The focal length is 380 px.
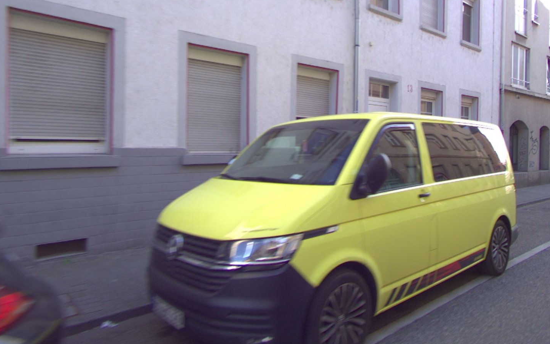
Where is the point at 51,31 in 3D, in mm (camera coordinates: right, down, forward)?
(-2775, -1682, 4740)

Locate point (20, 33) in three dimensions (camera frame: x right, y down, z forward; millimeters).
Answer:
(-3019, -1589, 4556)

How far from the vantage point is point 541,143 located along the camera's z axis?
15.7 m

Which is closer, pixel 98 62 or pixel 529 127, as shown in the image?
pixel 98 62

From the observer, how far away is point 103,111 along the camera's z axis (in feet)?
17.0

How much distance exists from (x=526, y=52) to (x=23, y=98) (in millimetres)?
15970

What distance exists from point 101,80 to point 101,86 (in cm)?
7

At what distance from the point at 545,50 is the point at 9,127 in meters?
17.9

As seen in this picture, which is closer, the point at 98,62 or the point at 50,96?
the point at 50,96

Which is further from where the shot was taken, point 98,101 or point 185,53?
point 185,53

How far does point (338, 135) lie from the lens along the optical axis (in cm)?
315

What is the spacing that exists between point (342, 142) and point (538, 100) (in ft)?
50.3

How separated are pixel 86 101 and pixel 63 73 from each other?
0.42 metres

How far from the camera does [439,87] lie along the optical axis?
1019 cm

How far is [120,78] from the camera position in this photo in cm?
510

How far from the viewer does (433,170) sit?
360cm

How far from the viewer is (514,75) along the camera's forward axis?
1312cm

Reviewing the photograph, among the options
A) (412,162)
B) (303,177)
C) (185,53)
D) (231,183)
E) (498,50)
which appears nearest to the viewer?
(303,177)

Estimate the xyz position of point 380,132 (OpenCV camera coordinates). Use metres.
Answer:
(0.90, -0.32, 3.20)

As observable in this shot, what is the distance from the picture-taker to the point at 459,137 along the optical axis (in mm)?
4109

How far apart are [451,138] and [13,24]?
515 centimetres

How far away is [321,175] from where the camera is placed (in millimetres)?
2858

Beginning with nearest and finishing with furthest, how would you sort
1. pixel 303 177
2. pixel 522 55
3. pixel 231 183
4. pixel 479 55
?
pixel 303 177 < pixel 231 183 < pixel 479 55 < pixel 522 55
